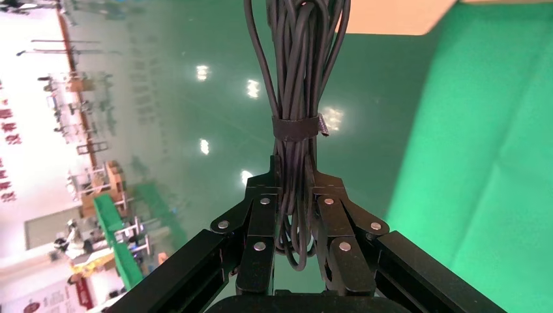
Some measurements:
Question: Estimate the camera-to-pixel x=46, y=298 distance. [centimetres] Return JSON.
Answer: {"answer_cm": 531.5}

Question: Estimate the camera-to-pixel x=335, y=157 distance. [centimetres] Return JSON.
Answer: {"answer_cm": 55.3}

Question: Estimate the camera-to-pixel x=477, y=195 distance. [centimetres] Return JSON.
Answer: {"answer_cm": 38.8}

